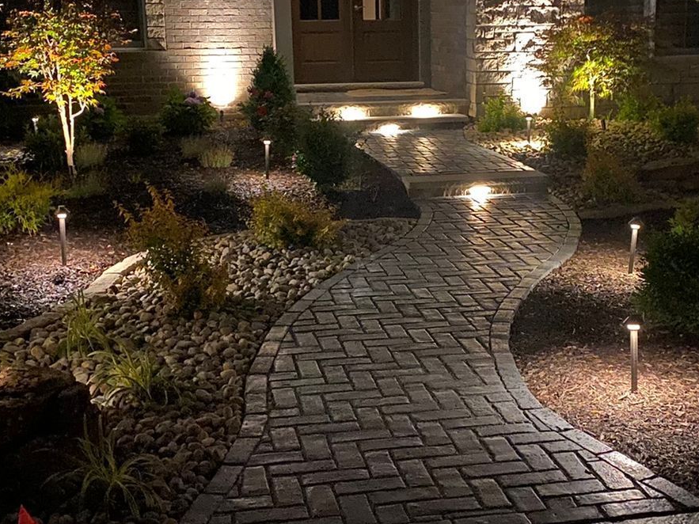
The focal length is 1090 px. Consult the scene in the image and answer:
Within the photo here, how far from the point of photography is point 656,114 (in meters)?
12.4

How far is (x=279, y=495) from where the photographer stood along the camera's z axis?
188 inches

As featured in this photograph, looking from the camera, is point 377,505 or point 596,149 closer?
point 377,505

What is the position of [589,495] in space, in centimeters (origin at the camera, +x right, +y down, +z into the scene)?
(104, 101, 467)

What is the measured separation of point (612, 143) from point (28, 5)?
7100 mm

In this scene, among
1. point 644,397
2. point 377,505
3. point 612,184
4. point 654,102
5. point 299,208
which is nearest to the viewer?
point 377,505

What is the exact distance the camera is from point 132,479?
475 cm

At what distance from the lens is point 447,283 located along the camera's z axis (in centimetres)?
788

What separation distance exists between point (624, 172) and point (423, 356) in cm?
510

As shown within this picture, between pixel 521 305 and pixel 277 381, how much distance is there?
209cm

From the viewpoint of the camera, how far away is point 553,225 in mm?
9741

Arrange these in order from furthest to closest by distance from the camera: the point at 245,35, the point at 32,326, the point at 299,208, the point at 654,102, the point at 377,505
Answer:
the point at 245,35
the point at 654,102
the point at 299,208
the point at 32,326
the point at 377,505

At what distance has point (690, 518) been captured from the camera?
4480 millimetres

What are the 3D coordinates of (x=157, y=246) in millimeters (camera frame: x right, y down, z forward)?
(-1285, -105, 7394)

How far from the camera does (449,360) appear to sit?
6313 millimetres

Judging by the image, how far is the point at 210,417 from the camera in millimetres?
5569

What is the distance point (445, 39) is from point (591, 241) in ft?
22.0

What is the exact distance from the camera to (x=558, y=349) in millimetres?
6522

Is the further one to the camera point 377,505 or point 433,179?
point 433,179

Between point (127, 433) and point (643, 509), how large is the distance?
2.47 metres

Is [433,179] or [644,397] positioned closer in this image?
[644,397]

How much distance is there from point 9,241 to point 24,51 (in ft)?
8.38

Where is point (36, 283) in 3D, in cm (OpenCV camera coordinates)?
(-227, 16, 809)
